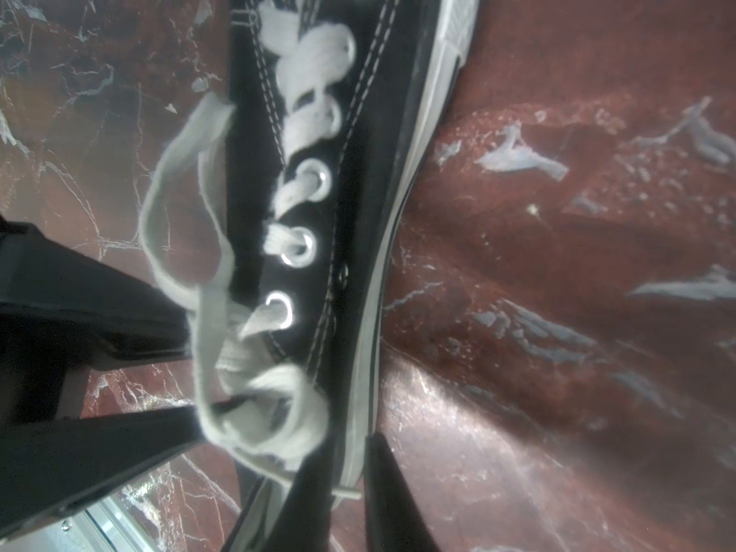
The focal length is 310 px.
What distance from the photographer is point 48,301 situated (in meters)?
0.077

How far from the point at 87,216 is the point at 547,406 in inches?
12.07

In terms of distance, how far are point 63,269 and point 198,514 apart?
198mm

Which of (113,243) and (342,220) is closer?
(342,220)

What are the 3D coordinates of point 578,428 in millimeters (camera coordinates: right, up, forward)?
(68, -46, 108)

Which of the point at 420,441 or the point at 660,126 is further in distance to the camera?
the point at 420,441

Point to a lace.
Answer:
(209, 330)

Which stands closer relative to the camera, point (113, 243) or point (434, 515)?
point (434, 515)

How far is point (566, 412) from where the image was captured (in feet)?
0.356

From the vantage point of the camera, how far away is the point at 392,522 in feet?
0.207

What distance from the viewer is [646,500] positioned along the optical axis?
0.103 metres

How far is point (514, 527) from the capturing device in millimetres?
120

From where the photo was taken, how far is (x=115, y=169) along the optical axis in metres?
0.198

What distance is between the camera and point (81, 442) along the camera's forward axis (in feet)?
0.233

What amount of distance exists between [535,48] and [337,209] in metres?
0.078

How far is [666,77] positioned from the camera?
8.9 centimetres

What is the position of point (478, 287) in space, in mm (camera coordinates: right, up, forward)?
(39, -4, 114)

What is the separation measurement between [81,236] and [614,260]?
32.7cm
